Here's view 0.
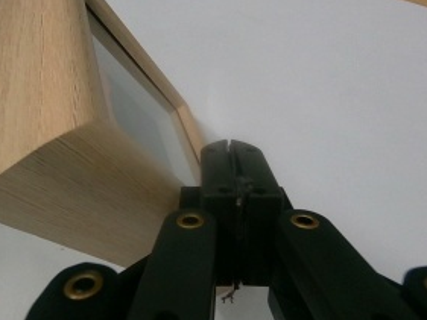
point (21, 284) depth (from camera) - 16.1 cm
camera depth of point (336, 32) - 28.8 cm
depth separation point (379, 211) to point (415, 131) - 3.4 cm
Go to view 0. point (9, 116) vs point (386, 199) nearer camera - point (9, 116)
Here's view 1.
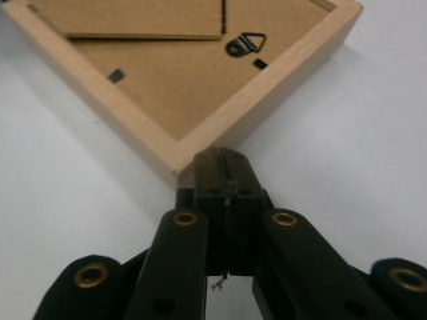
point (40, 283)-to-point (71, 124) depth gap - 3.0 cm
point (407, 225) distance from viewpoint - 12.6 cm
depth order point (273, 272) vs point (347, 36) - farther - point (347, 36)
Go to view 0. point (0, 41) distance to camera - 7.5 cm
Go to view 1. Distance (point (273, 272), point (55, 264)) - 8.8 cm
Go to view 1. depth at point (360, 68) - 16.3 cm
